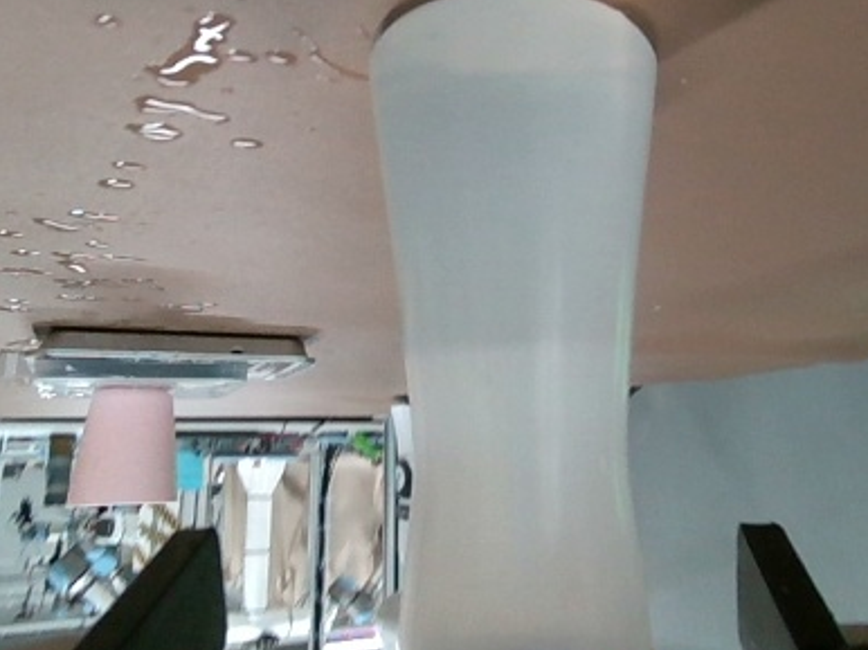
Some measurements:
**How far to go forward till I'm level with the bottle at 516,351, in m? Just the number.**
0.015

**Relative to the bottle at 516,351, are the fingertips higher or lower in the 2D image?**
lower

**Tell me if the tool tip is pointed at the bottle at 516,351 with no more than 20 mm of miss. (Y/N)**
N

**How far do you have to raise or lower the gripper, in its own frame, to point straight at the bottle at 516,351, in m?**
0.032 up

